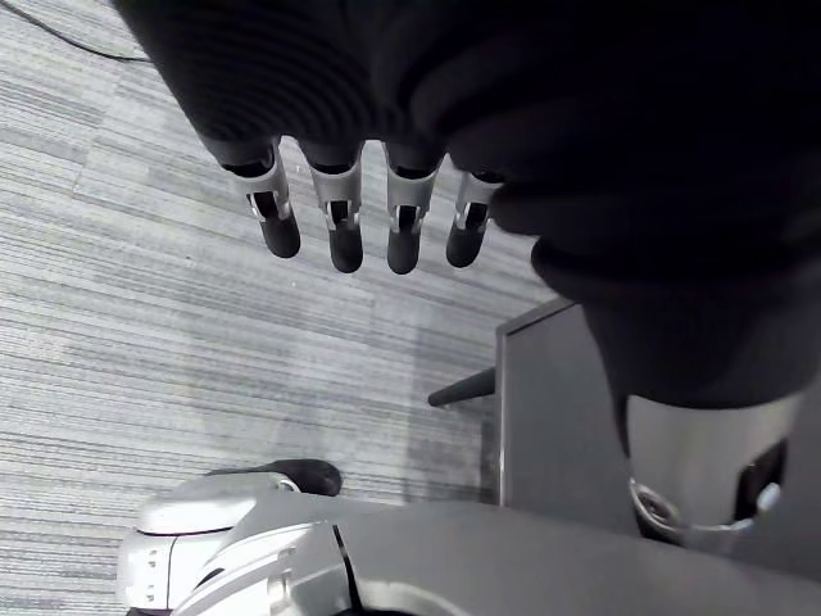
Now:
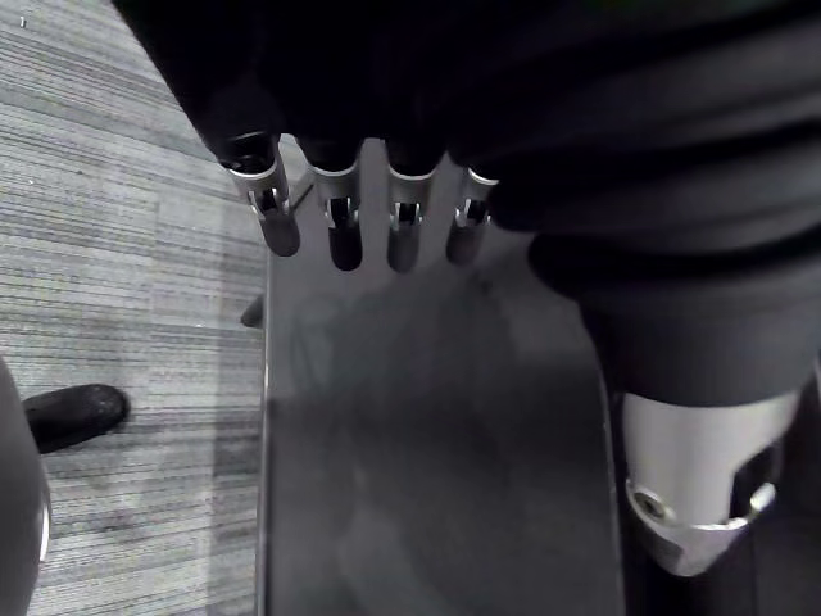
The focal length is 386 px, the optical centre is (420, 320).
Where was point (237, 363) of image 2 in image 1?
[423, 440]
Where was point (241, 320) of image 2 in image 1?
[428, 400]
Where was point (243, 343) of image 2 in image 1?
[428, 421]
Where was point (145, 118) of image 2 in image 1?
[369, 236]
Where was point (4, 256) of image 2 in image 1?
[271, 339]
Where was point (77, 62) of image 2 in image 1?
hidden
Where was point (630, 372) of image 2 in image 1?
on the gripper
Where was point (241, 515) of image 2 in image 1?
hidden
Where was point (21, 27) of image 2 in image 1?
[294, 172]
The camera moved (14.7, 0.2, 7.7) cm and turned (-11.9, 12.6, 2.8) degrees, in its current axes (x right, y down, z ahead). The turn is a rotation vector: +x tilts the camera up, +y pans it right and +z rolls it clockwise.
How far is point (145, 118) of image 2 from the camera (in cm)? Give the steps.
Match in image 1: (369, 236)
Lens distortion: small
With the camera's turn undone = (369, 236) rotated by (11.9, -12.6, -2.8) degrees = (264, 144)
Parallax in x = 264 - 145 = 119 px
Pixels from centre = 264 - 420 = -156 px
Depth = (focal length · move right - pixels from centre · move ahead) / parallax = (386 · 14.7 - (-156) · 7.7) / 119 = (5674.2 - (-1201.2)) / 119 = 6875.4 / 119 = 57.8 cm
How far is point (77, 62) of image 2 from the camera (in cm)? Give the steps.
Match in image 1: hidden, so can't triangulate
Estimated depth ≈ 54.0 cm
